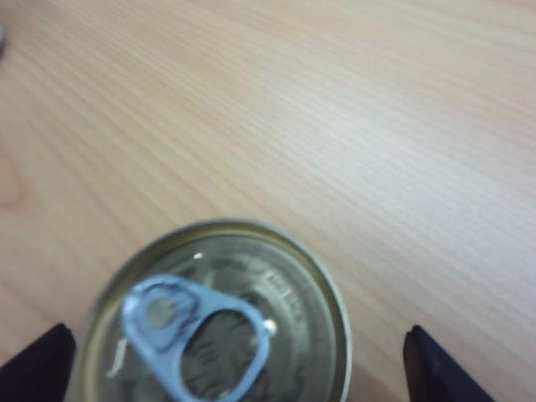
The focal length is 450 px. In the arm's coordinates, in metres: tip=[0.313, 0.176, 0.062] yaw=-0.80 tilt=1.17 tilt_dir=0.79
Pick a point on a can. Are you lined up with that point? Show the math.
Can: at (245, 261)
Going straight down, the gripper lands at: (241, 342)
Offset right in the picture ≈ 0.000 m
Offset up in the picture ≈ 0.016 m
Picture right, in the arm's axes = (cos(yaw), sin(yaw)) = (cos(-0.80), sin(-0.80)) = (0.697, -0.717)
Picture up, in the arm's axes = (-sin(yaw), cos(yaw)) = (0.717, 0.697)
Move = offset right × picture right + offset up × picture up = 0.000 × (0.697, -0.717) + 0.016 × (0.717, 0.697) = (0.011, 0.011) m
Goal = tip + move = (0.313, 0.176) + (0.011, 0.011) = (0.324, 0.187) m
Length of the move = √(0.011² + 0.011²) = 0.016 m
Lined up (within 0.02 m)? 0.016 < 0.02, so yes
